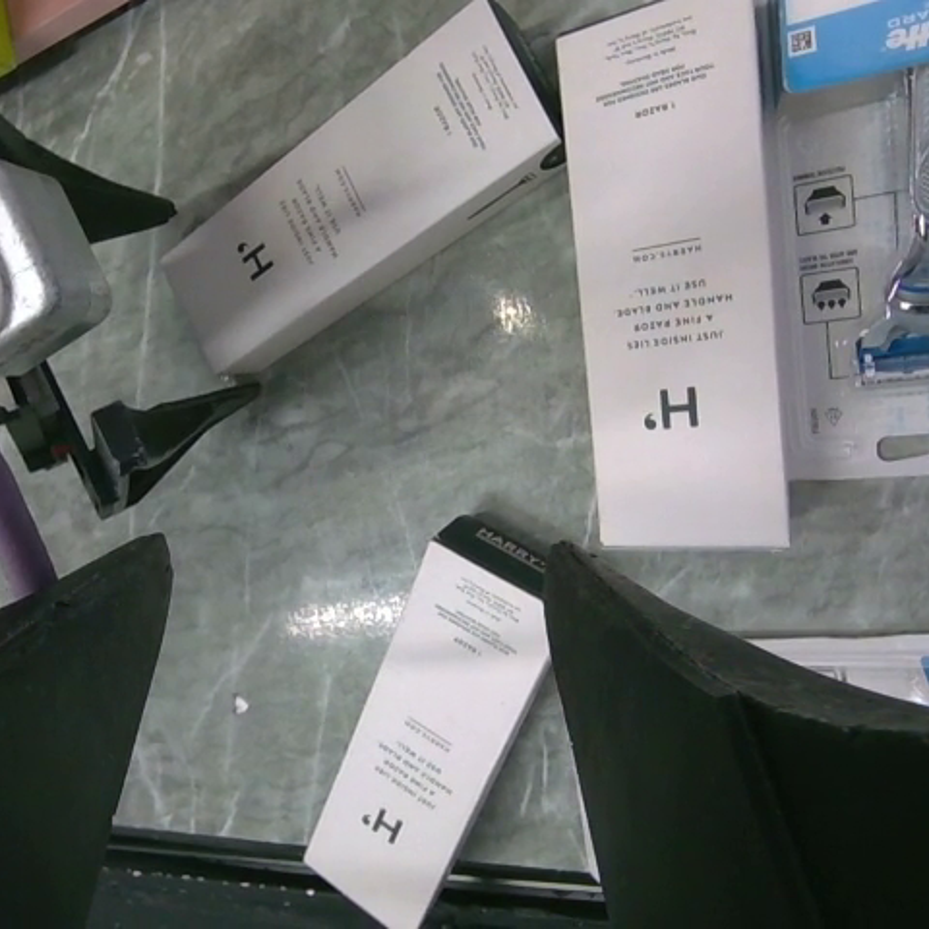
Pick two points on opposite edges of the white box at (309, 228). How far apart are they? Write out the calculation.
True size ≈ 16.4 cm
Opposite edges: (187, 314), (535, 71)
Apparent size = sqrt((535 - 187)^2 + (314 - 71)^2) = 424 px
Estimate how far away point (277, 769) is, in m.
0.375
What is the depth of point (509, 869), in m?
0.323
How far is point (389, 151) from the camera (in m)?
0.272
